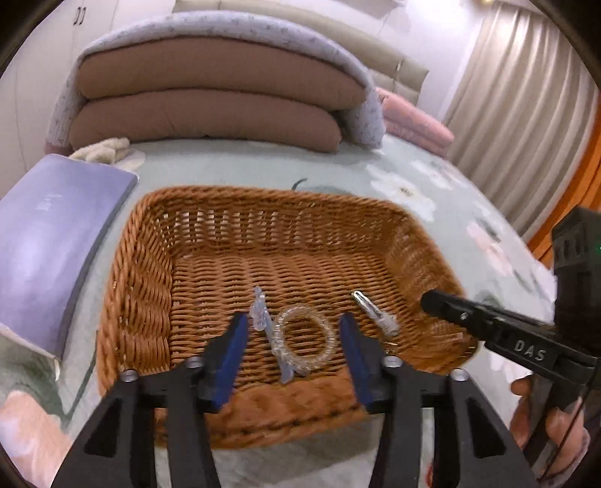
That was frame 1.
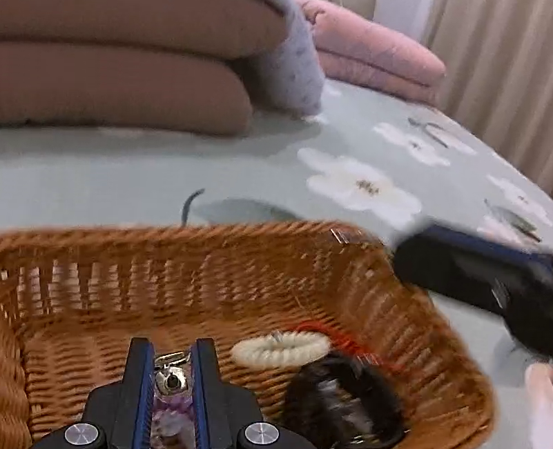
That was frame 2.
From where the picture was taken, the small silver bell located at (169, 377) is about 11.7 cm away.
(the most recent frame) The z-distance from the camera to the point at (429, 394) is 26.3 cm.
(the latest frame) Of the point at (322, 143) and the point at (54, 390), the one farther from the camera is the point at (322, 143).
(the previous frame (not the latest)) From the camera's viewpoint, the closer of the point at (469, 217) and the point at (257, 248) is the point at (257, 248).
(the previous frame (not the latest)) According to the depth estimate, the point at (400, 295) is 24.0 cm from the camera.
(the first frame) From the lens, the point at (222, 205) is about 19.5 cm away.
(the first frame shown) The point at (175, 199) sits 17.6 cm from the camera.
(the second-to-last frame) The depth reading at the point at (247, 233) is 21.6 cm.
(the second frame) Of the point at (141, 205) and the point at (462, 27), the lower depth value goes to the point at (141, 205).
